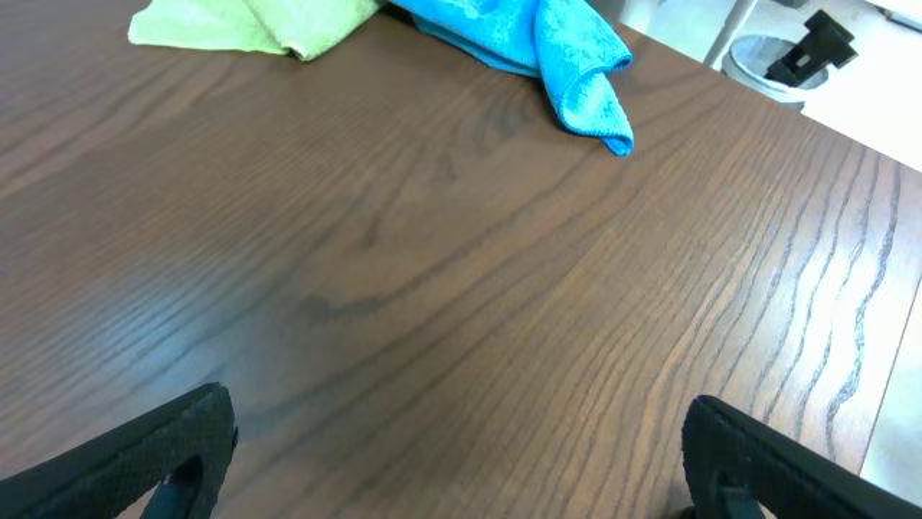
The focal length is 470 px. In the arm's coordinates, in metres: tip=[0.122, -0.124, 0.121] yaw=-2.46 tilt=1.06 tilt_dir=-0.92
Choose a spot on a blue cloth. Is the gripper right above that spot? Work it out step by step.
Blue cloth: at (548, 43)
Spot straight below the gripper: below the image
Gap right in the image ~ 0.071 m
Gap up in the image ~ 0.304 m
Image right, in the arm's axes = (cos(yaw), sin(yaw)) = (cos(-2.46), sin(-2.46)) = (-0.777, -0.630)
Image up, in the arm's axes = (-sin(yaw), cos(yaw)) = (0.630, -0.777)
Move = gap right * image right + gap up * image up = 0.071 * (-0.777, -0.630) + 0.304 * (0.630, -0.777) = (0.136, -0.281) m
Target = tip + move = (0.122, -0.124) + (0.136, -0.281) = (0.258, -0.405) m
Distance to move = sqrt(0.136**2 + (-0.281)**2) = 0.312 m
Lined up (within 0.02 m)? 0.312 >= 0.02, so no
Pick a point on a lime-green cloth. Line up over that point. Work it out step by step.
Lime-green cloth: at (252, 22)
Spot straight below the gripper: below the image
Gap right in the image ~ -0.163 m
Gap up in the image ~ 0.354 m
Image right, in the arm's axes = (cos(yaw), sin(yaw)) = (cos(-2.46), sin(-2.46)) = (-0.777, -0.630)
Image up, in the arm's axes = (-sin(yaw), cos(yaw)) = (0.630, -0.777)
Move = gap right * image right + gap up * image up = -0.163 * (-0.777, -0.630) + 0.354 * (0.630, -0.777) = (0.350, -0.172) m
Target = tip + move = (0.122, -0.124) + (0.350, -0.172) = (0.472, -0.296) m
Distance to move = sqrt(0.350**2 + (-0.172)**2) = 0.390 m
Lined up already (within 0.02 m)? 0.390 >= 0.02, so no
